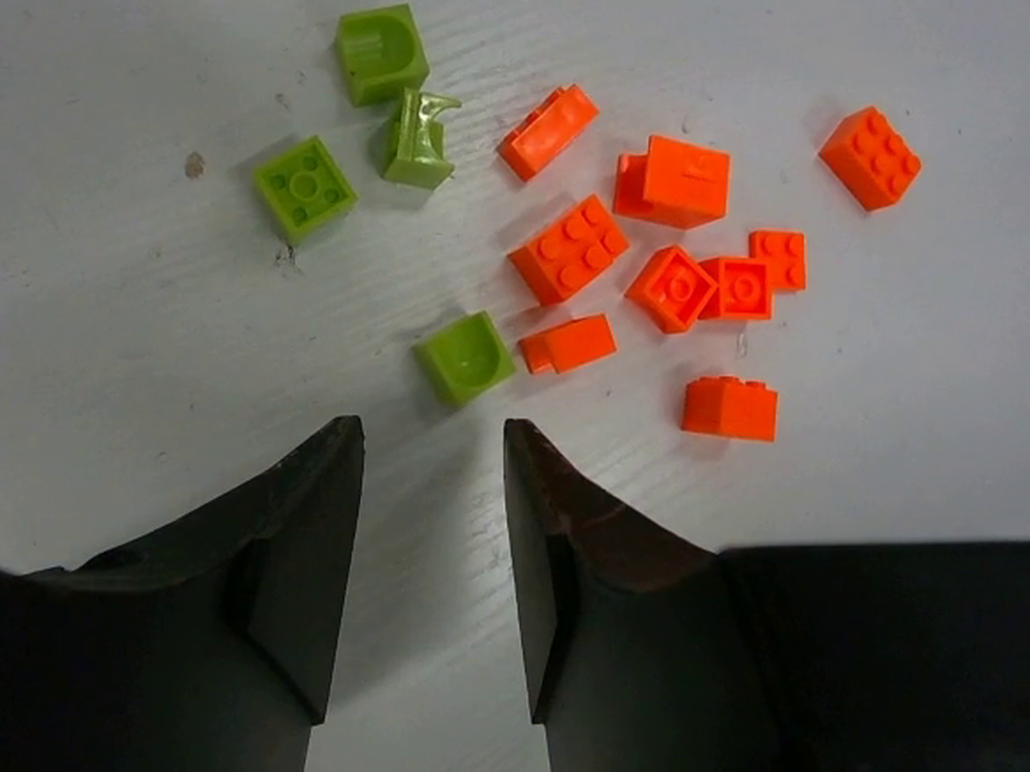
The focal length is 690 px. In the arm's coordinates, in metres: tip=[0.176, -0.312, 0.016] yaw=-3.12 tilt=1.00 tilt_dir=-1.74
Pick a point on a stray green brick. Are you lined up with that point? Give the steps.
Stray green brick: pixel (467, 357)
Where the gripper would land if lowered vertically: (429, 432)
Error right in the image ≈ 0.006 m
Error up in the image ≈ 0.016 m
Image right, in the arm's axes = (cos(yaw), sin(yaw)) = (cos(-3.12), sin(-3.12)) = (-1.000, -0.022)
Image up, in the arm's axes = (-sin(yaw), cos(yaw)) = (0.022, -1.000)
Move = error right × image right + error up × image up = 0.006 × (-1.000, -0.022) + 0.016 × (0.022, -1.000) = (-0.006, -0.016) m
Target = tip + move = (0.176, -0.312) + (-0.006, -0.016) = (0.170, -0.328) m
Length of the move = √((-0.006)² + (-0.016)²) = 0.017 m
Lined up (within 0.02 m)? 0.017 < 0.02, so yes
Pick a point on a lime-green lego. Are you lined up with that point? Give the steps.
Lime-green lego: pixel (377, 39)
Where the gripper would land if lowered vertically: (429, 432)
Error right in the image ≈ -0.014 m
Error up in the image ≈ 0.086 m
Image right, in the arm's axes = (cos(yaw), sin(yaw)) = (cos(-3.12), sin(-3.12)) = (-1.000, -0.022)
Image up, in the arm's axes = (-sin(yaw), cos(yaw)) = (0.022, -1.000)
Move = error right × image right + error up × image up = -0.014 × (-1.000, -0.022) + 0.086 × (0.022, -1.000) = (0.016, -0.086) m
Target = tip + move = (0.176, -0.312) + (0.016, -0.086) = (0.192, -0.398) m
Length of the move = √(0.016² + (-0.086)²) = 0.087 m
Lined up (within 0.02 m)? 0.087 ≥ 0.02, so no
